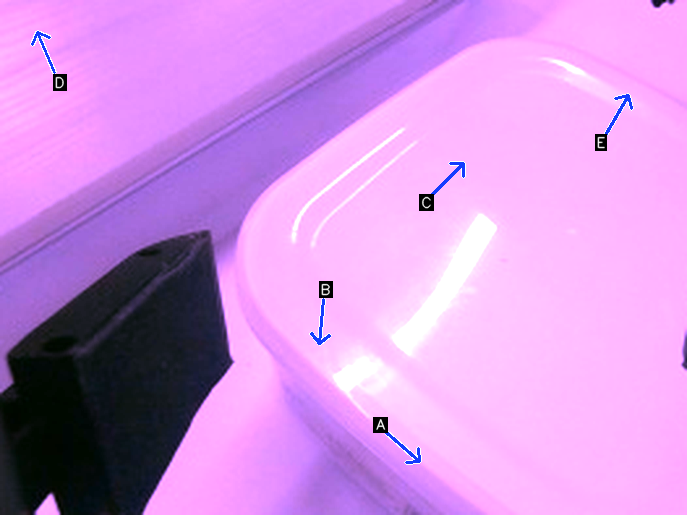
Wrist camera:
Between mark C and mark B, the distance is 0.058 m.
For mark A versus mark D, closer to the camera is mark A.
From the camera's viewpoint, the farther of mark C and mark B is mark C.
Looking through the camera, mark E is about 0.149 m away.
